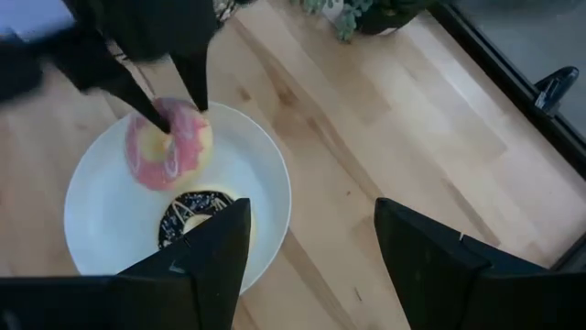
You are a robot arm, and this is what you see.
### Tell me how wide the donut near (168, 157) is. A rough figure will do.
Looks like 3 inches.

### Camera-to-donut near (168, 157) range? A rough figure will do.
It's about 10 inches away.

